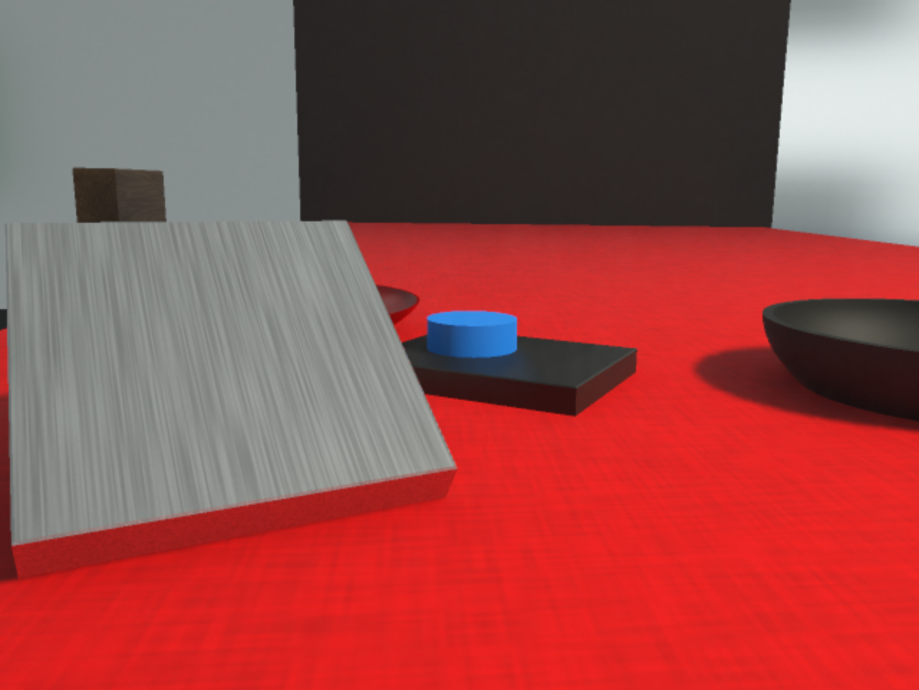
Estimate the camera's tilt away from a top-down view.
78°
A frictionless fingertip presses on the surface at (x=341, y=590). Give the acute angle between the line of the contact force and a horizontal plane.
90°
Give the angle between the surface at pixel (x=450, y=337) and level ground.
90°
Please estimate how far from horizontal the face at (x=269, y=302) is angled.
34°
